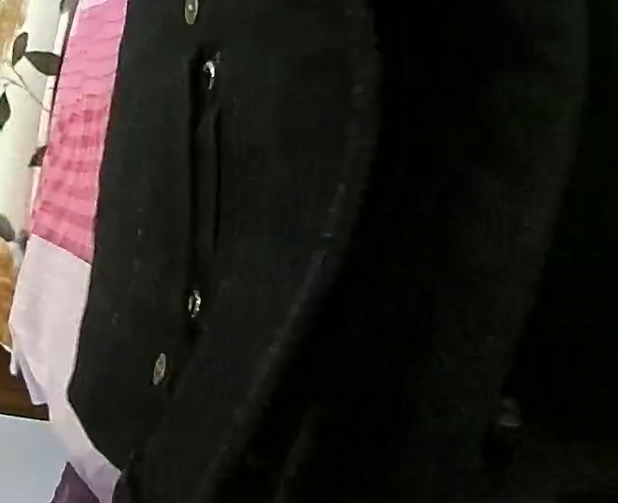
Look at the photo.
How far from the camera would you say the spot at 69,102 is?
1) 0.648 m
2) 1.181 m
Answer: 1)
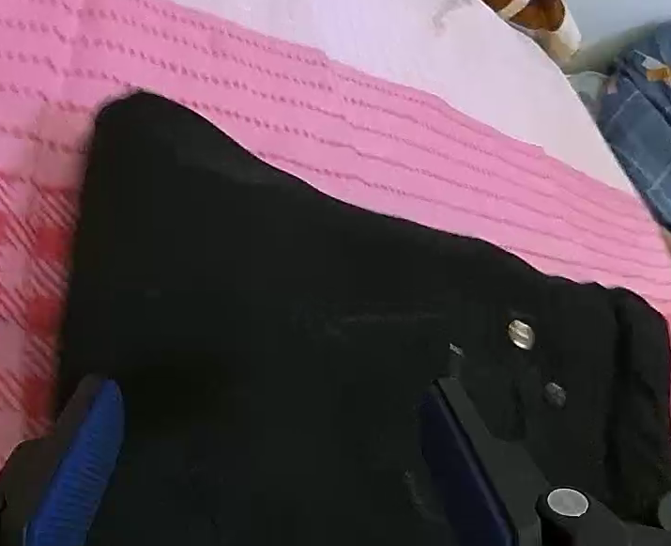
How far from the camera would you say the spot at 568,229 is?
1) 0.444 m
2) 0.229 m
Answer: 1)
